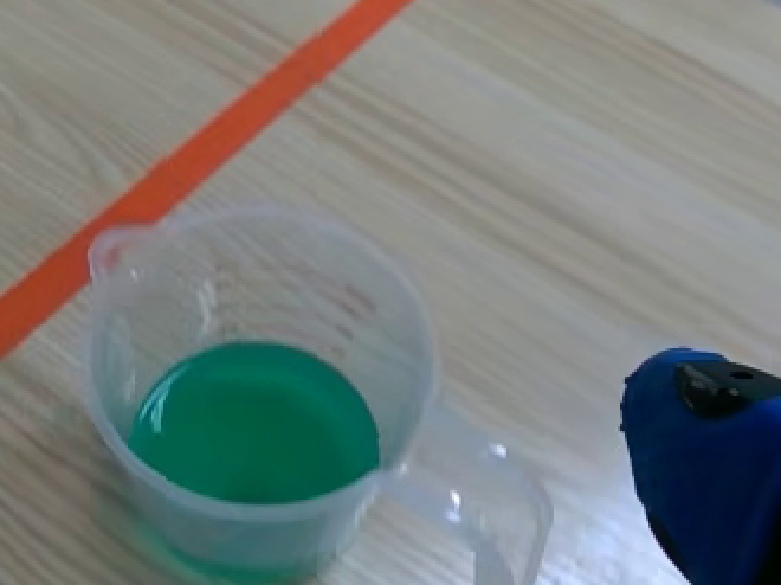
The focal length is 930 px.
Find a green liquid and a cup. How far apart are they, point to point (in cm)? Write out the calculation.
Green liquid: at (252, 422), depth: about 29.5 cm
Cup: at (282, 278), depth: about 27.6 cm
Gap in the image plane: about 4.5 cm
Depth gap = 29.5 - 27.6 = 1.9 cm
Straight-line distance = sqrt(gap in the image plane^2 + depth gap^2) = sqrt(4.5^2 + 1.9^2) = 4.9 cm
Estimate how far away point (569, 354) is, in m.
0.36
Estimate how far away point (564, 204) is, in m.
0.40
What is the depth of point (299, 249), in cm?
26.9
